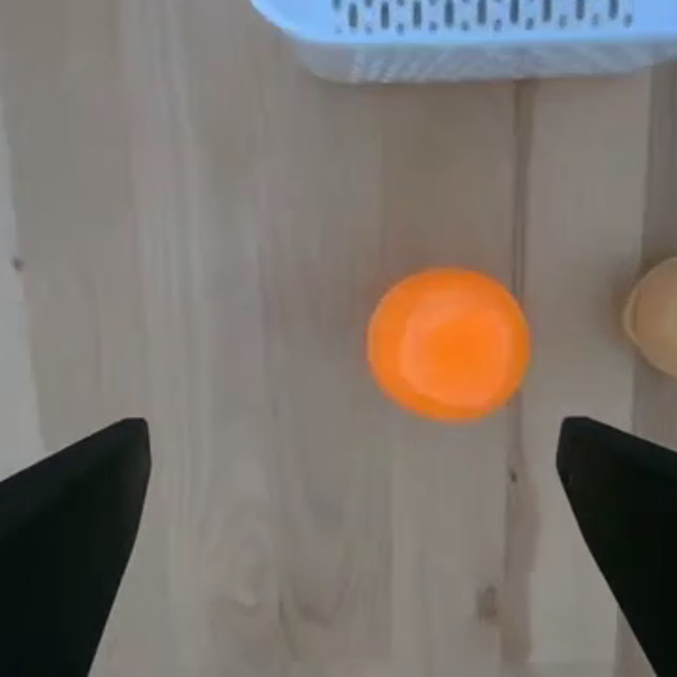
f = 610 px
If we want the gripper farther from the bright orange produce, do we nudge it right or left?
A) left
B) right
A)

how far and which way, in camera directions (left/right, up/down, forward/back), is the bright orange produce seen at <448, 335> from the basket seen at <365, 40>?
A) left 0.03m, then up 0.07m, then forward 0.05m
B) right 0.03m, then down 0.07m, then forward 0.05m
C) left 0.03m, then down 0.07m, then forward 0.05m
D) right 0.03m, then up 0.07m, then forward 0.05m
B)

